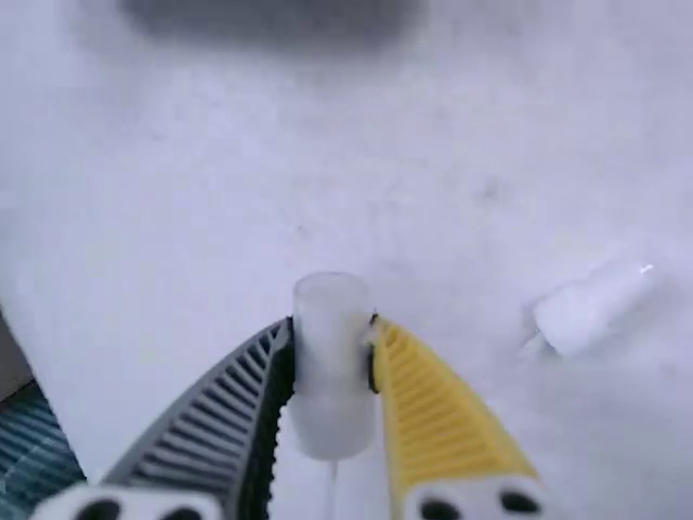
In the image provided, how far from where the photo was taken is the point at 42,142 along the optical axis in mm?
265

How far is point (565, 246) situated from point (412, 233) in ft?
0.19

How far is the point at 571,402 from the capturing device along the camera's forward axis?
0.648 ft

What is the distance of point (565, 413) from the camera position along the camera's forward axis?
200mm

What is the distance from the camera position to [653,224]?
0.526ft

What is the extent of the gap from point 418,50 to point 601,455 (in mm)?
175

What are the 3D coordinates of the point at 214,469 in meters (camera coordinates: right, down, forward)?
(-0.023, 0.035, 0.083)

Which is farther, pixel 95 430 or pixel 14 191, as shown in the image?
pixel 95 430

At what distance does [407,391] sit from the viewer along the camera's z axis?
10.9 centimetres

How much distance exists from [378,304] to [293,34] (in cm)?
11.6

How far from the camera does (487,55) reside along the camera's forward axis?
0.16m

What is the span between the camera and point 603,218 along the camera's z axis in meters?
0.17

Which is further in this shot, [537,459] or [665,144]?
[537,459]

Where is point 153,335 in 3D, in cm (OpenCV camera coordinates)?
(-11.7, 4.4, 29.3)

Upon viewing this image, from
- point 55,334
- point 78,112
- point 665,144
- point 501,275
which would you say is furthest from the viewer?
point 55,334

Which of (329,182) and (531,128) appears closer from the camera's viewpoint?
(531,128)

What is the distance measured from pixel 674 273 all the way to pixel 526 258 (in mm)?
46

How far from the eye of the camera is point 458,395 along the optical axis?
104 mm

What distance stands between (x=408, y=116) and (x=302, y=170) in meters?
0.05

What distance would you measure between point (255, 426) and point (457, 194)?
122 mm

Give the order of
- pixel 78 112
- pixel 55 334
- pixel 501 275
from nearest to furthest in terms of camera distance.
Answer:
1. pixel 501 275
2. pixel 78 112
3. pixel 55 334

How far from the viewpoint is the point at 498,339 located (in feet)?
0.66

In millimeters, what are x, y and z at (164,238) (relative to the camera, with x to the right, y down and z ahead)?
(-97, -12, 257)
